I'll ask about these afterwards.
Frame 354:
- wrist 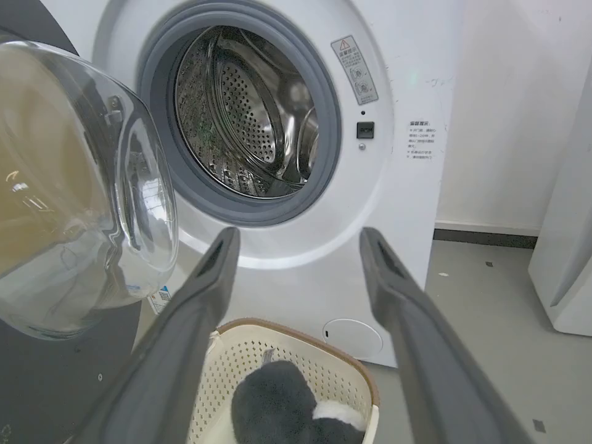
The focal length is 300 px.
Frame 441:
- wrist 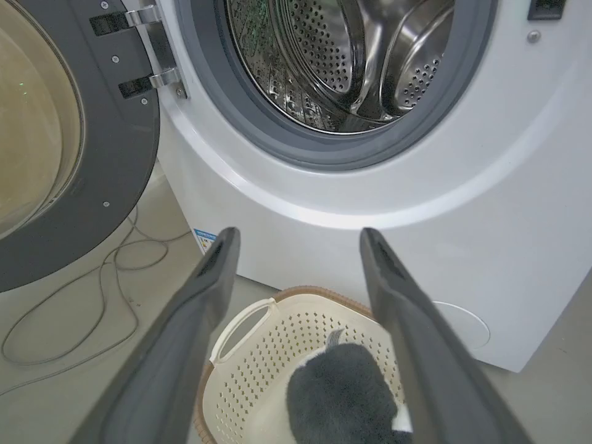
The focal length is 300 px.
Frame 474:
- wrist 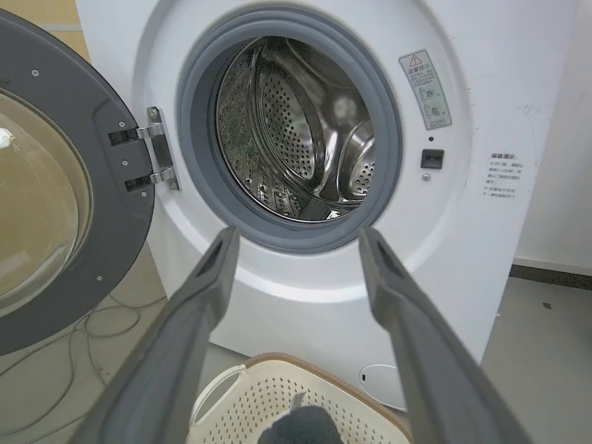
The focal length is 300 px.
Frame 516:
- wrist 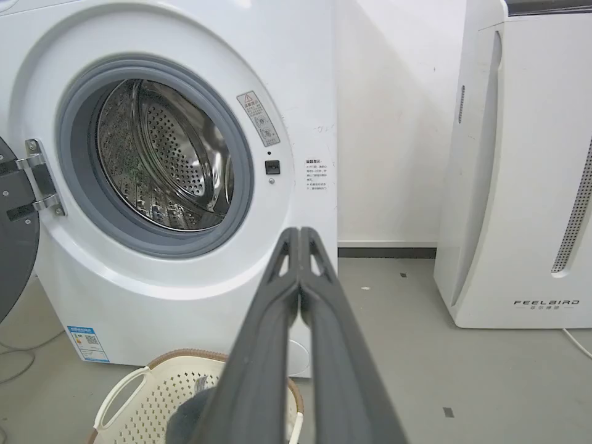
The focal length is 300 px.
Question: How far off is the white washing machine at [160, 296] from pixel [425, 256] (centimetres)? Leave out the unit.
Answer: 84.6

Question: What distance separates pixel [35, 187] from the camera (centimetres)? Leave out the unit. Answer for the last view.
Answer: 50.0

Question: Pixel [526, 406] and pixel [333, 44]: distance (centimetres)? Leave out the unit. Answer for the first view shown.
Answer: 67.5

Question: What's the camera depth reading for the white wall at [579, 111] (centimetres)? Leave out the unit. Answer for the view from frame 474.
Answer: 62.5

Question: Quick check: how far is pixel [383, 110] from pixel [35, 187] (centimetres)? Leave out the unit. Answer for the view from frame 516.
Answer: 82.8

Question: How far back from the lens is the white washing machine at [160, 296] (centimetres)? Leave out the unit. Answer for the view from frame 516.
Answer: 58.3

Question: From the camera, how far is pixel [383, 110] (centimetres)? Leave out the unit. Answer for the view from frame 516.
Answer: 86.4

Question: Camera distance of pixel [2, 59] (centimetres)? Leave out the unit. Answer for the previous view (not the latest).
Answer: 33.2

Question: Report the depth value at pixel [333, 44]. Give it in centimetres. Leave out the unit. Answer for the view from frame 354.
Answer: 35.4

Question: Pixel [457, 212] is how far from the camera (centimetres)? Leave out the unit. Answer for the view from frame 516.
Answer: 71.7

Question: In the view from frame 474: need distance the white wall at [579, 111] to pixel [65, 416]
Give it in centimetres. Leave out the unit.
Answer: 125.3

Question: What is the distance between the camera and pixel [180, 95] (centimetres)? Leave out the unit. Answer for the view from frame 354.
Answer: 55.1

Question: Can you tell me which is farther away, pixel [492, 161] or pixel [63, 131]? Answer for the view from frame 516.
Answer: pixel [492, 161]

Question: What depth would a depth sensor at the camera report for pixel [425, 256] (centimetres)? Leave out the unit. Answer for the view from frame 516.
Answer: 104.1

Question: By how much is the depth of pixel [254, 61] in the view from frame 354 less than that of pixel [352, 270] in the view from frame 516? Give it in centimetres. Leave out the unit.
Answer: 27.7

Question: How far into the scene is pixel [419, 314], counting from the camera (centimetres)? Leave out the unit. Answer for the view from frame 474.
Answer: 7.5

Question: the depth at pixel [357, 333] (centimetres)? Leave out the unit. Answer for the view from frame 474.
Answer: 48.2

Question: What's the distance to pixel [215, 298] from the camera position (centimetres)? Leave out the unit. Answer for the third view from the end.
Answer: 8.5

